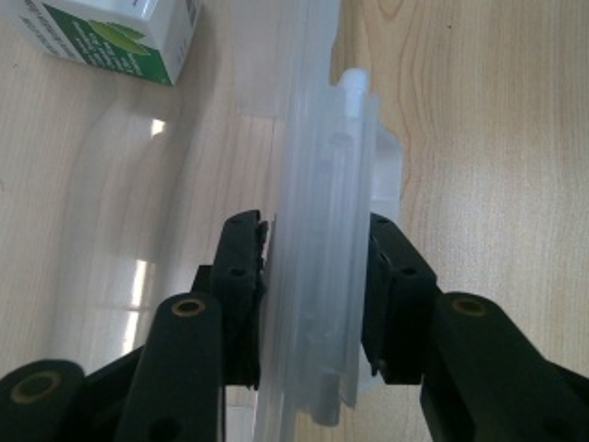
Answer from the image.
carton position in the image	(103, 32)
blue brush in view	No.
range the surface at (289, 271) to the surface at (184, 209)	106 mm.
